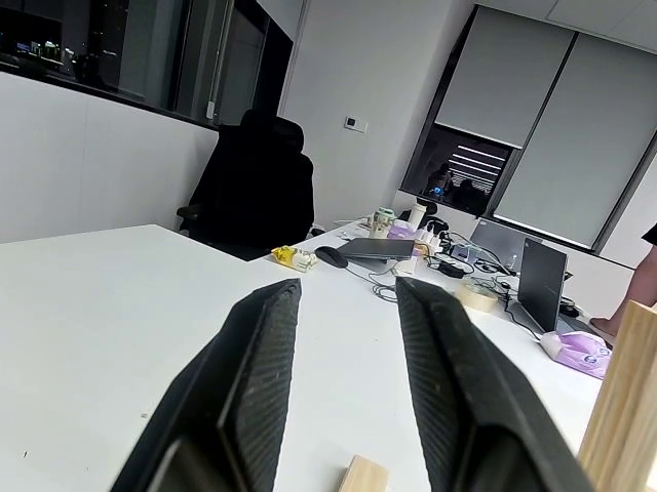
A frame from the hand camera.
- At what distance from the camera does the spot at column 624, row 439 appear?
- The spot at column 624, row 439 sits 0.167 m from the camera.
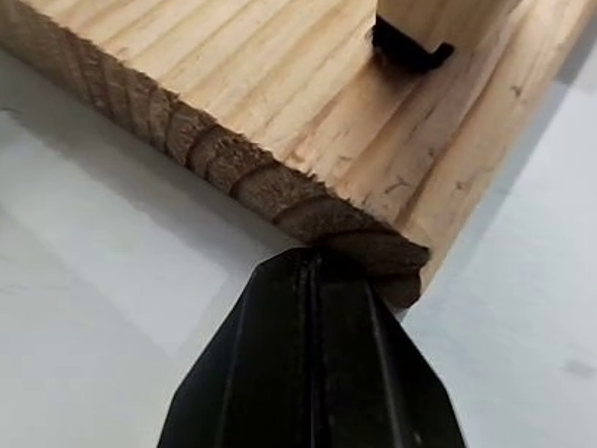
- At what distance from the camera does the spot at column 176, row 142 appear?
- The spot at column 176, row 142 sits 0.103 m from the camera.
